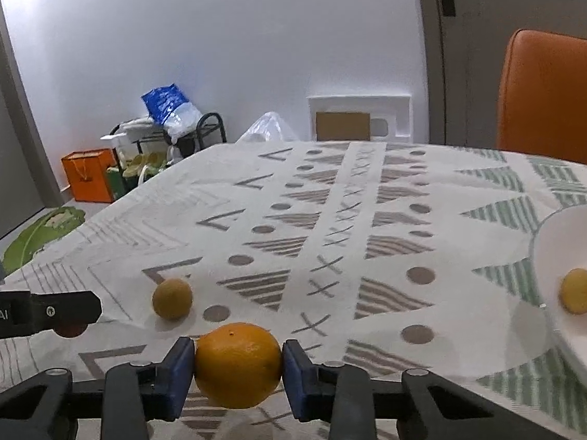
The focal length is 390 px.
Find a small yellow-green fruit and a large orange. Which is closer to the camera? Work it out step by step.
Small yellow-green fruit: pixel (172, 296), depth ≈ 24.5 cm
Large orange: pixel (239, 357), depth ≈ 12.2 cm
Depths: 12.2 < 24.5
Closer: large orange
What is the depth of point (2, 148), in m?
2.237
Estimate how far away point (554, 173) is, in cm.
31.0
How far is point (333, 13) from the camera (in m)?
1.348
